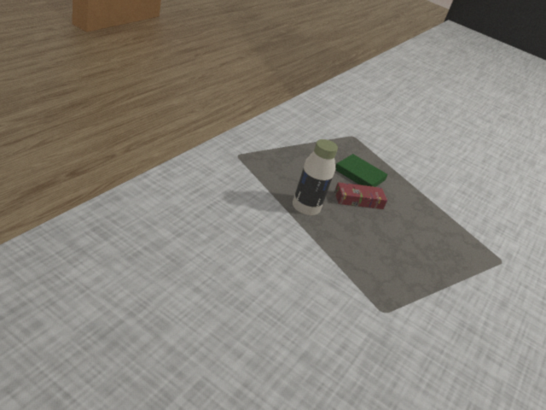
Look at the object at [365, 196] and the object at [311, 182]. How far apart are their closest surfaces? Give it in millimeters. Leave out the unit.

32

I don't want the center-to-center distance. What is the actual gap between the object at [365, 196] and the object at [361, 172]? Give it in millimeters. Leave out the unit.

12

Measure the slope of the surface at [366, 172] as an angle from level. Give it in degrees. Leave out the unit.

0

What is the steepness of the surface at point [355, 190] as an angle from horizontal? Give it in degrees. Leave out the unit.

0

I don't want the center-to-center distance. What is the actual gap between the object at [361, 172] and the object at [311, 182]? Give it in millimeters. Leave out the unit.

100

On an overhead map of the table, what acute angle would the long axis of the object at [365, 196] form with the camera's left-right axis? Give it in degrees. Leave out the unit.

7

